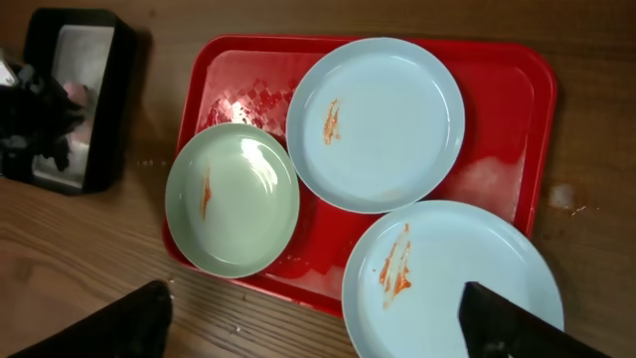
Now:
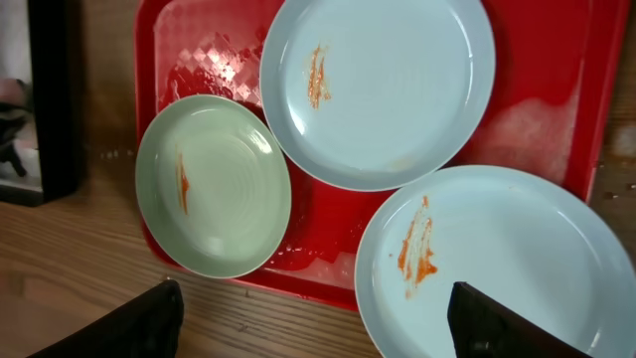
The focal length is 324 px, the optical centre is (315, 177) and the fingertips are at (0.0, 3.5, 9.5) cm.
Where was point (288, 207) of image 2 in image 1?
[294, 221]
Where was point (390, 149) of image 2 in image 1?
[382, 182]
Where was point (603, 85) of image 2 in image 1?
[540, 152]
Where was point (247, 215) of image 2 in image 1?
[257, 226]
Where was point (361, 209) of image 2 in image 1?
[353, 230]
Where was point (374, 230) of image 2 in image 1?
[362, 247]
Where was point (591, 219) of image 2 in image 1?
[531, 251]
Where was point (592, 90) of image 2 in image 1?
[533, 155]
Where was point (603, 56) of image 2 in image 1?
[540, 132]
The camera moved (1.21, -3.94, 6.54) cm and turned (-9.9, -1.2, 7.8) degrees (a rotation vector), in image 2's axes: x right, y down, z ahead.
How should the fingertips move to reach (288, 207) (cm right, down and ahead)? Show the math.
Same point in image 1: (294, 221)
Lens distortion: small
Without the rotation = (294, 221) rotated by (9.9, 1.2, -7.8) degrees = (303, 167)
Shift in y = 167 − 207 = -40 px
Pixels from centre = 167 − 177 = -10 px
Depth = (focal length × move down − pixels from centre × move ahead) ÷ shift = (324 × (-3.94) − (-10) × 6.54) ÷ (-40) = (-1276.56 − (-65.4)) ÷ (-40) = -1211.16 ÷ (-40) = 30.3 cm
Right of the camera ≈ -2.4 cm
Down from the camera ≈ 2.7 cm
From the fingertips = (right, down, depth) − fingertips = (-2.4, 2.7, 30.3) − (0.0, 3.5, 9.5) = (-2.4, -0.8, 20.8) cm
Between the fingers? no
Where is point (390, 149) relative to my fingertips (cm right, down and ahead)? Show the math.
Same point in image 1: (382, 182)
Lens distortion: small
Without the rotation = (382, 182) rotated by (9.9, 1.2, -7.8) degrees = (386, 116)
Shift in y = 116 − 149 = -33 px
Pixels from centre = 116 − 177 = -61 px
Depth = (focal length × move down − pixels from centre × move ahead) ÷ shift = (324 × (-3.94) − (-61) × 6.54) ÷ (-33) = (-1276.56 − (-398.94)) ÷ (-33) = -877.62 ÷ (-33) = 26.6 cm
Right of the camera = (x − centre x) × depth ÷ focal length = (390 − 315) × 26.6 ÷ 324 = 6.2 cm
Down from the camera = (y − centre y) × depth ÷ focal length = (149 − 177) × 26.6 ÷ 324 = -2.3 cm
From the fingertips = (right, down, depth) − fingertips = (6.2, -2.3, 26.6) − (0.0, 3.5, 9.5) = (6.2, -5.8, 17.1) cm
Between the fingers? no
